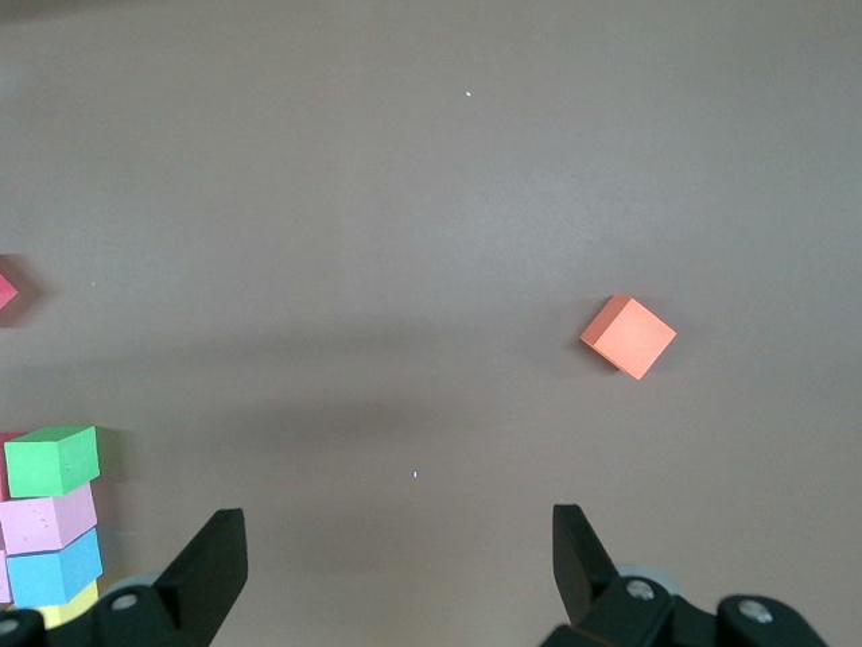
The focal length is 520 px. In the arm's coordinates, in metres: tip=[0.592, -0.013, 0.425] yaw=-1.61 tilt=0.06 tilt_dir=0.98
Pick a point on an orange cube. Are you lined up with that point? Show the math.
Orange cube: at (624, 333)
Going straight down, the gripper lands at: (442, 346)
Error right in the image ~ 0.186 m
Error up in the image ~ 0.017 m
Image right, in the arm's axes = (cos(yaw), sin(yaw)) = (cos(-1.61), sin(-1.61)) = (-0.039, -0.999)
Image up, in the arm's axes = (-sin(yaw), cos(yaw)) = (0.999, -0.039)
Move = error right * image right + error up * image up = 0.186 * (-0.039, -0.999) + 0.017 * (0.999, -0.039) = (0.010, -0.186) m
New position = tip + move = (0.592, -0.013) + (0.010, -0.186) = (0.602, -0.199) m
Length of the move = sqrt(0.010**2 + (-0.186)**2) = 0.186 m
Lined up (within 0.02 m)? 0.186 >= 0.02, so no
